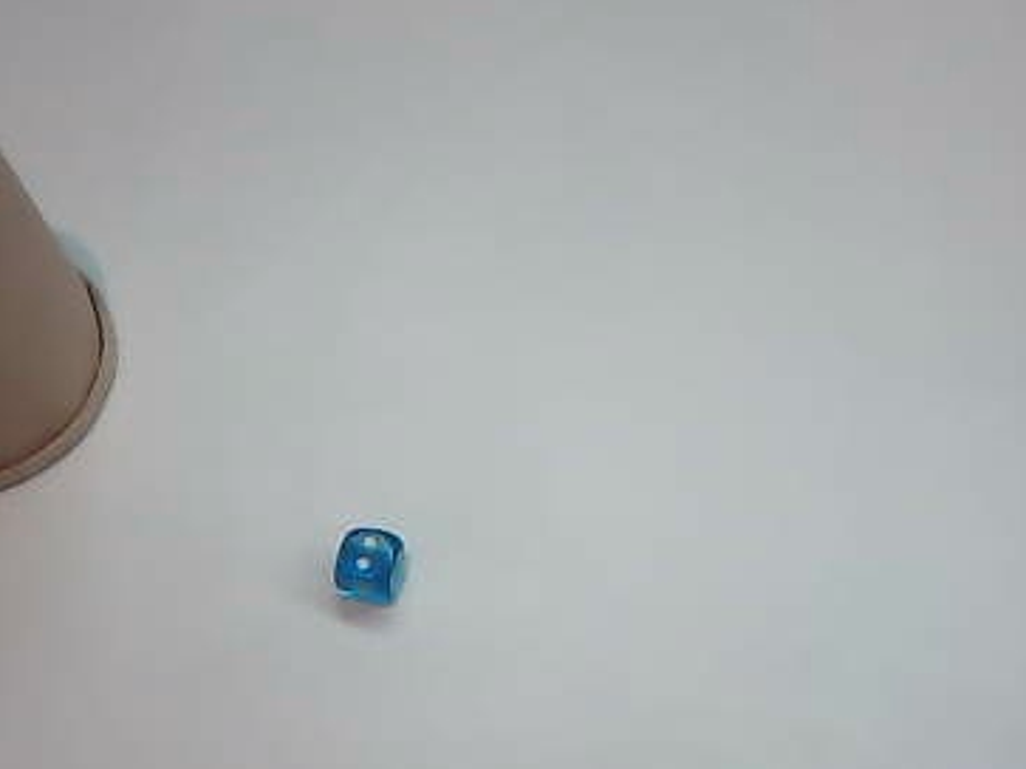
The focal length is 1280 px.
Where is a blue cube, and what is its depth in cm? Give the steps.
Location: (374, 561)
Edge pixels: (370, 530), (370, 603)
Apparent size = 603 - 530 = 73 px
Actual size ≈ 1.5 cm
Distance = focal length × actual size / apparent size = 1280 × 1.5 / 73 = 26.3 cm
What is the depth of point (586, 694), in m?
0.254
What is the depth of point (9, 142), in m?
0.318
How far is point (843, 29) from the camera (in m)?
0.361
